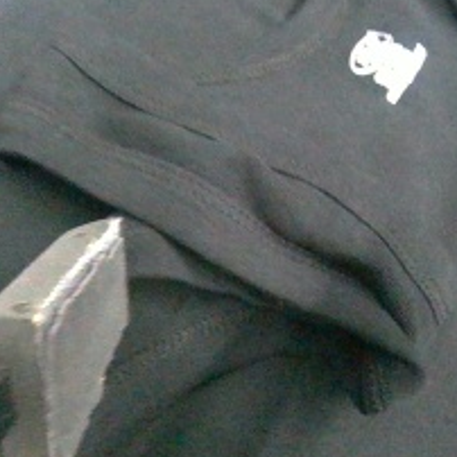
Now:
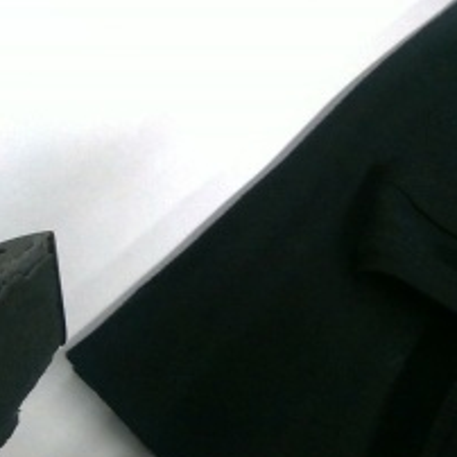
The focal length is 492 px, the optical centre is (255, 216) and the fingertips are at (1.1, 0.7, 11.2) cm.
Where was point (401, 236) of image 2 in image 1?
[40, 105]
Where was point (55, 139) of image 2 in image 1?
out of view
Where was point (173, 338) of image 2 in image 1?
out of view
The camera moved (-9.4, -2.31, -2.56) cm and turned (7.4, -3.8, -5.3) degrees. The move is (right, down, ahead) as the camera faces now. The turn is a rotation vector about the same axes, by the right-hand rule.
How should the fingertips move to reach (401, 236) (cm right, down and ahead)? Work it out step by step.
Match in image 1: (40, 105)
Lens distortion: small
Without the rotation = (40, 105) rotated by (-7.4, 3.8, 5.3) degrees = (90, 155)
Disparity in x = 90 - 401 = -311 px
Pixels from centre = 90 - 255 = -165 px
Depth = (focal length · move right - pixels from centre · move ahead) / disparity = (492 · (-9.4) - (-165) · (-2.56)) / (-311) = (-4624.8 - 422.4) / (-311) = -5047.2 / (-311) = 16.2 cm
Right of the camera = (x - centre x) · depth / focal length = (401 - 255) · 16.2 / 492 = 4.8 cm
Down from the camera = (y - centre y) · depth / focal length = (236 - 216) · 16.2 / 492 = 0.7 cm
From the fingertips = (right, down, depth) - fingertips = (4.8, 0.7, 16.2) - (1.1, 0.7, 11.2) = (3.7, 0.0, 5.0) cm
If I closed now, would that point be between the fingertips? no
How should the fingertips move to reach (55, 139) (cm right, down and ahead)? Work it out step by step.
Match in image 1: out of view, so can't triangulate
Depth ≈ 16.4 cm
Right of the camera = (x - centre x) · depth / focal length = (55 - 255) · 16.4 / 492 = -6.7 cm
Down from the camera = (y - centre y) · depth / focal length = (139 - 216) · 16.4 / 492 = -2.6 cm
From the fingertips = (right, down, depth) - fingertips = (-6.7, -2.6, 16.4) - (1.1, 0.7, 11.2) = (-7.8, -3.3, 5.2) cm
If I closed now, would that point be between the fingertips? no
